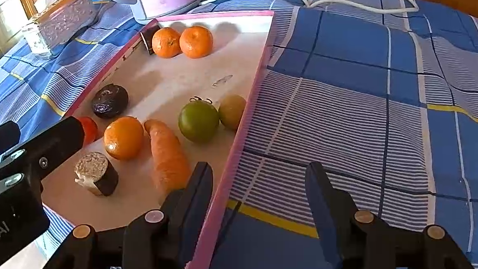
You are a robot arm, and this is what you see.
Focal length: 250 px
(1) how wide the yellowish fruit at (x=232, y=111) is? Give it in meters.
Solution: about 0.020 meters
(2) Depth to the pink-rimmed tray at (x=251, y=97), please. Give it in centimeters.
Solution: about 20.5 centimeters
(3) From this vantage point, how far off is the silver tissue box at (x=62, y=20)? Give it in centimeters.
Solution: about 41.4 centimeters
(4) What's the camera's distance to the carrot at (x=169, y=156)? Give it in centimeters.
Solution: about 16.5 centimeters
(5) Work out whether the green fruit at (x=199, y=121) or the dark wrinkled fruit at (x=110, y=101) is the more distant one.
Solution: the dark wrinkled fruit
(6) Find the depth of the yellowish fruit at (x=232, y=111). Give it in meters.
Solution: about 0.200 meters
